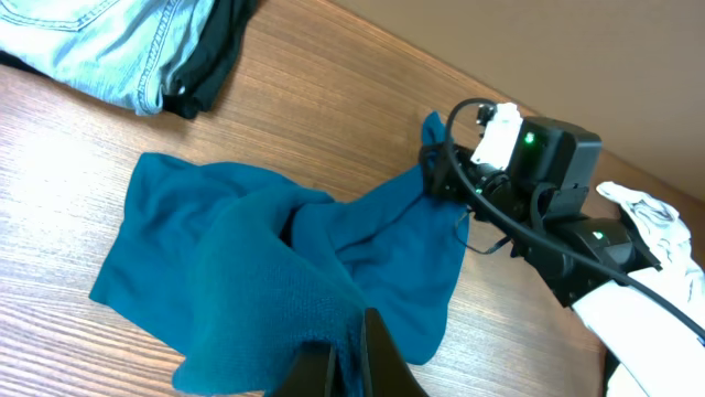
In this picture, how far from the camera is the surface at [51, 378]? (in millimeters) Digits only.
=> 331
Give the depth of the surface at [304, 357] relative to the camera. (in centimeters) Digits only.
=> 6.7
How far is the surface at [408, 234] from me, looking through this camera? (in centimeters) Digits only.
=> 48.6
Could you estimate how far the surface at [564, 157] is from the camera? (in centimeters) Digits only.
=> 31.3
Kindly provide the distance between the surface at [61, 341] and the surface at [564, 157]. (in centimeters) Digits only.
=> 49.9
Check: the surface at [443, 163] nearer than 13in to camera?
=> No
